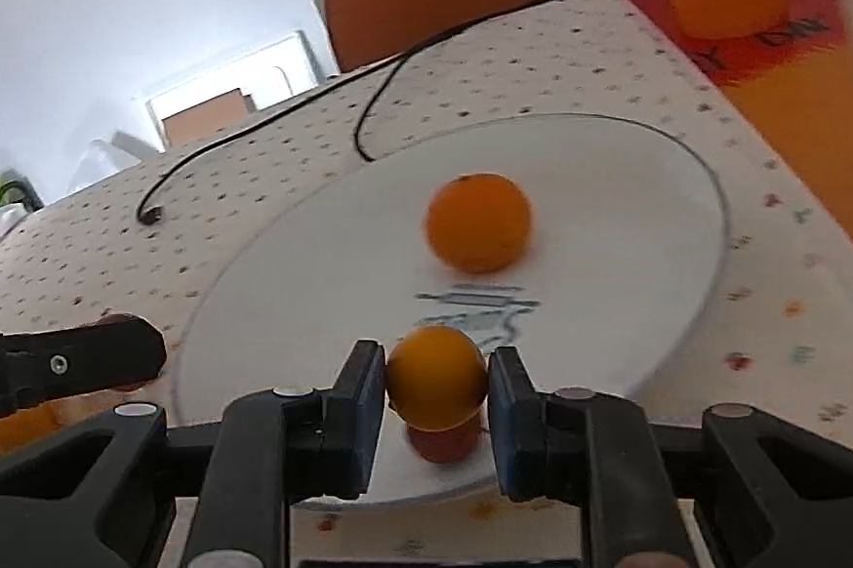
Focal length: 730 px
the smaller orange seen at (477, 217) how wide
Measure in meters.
Maybe 0.043 m.
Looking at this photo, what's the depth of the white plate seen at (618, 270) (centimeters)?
25.5 cm or so.
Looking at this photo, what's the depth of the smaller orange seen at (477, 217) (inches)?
Close to 11.1 in.
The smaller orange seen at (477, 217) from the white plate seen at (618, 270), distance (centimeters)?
It's about 5.9 cm.
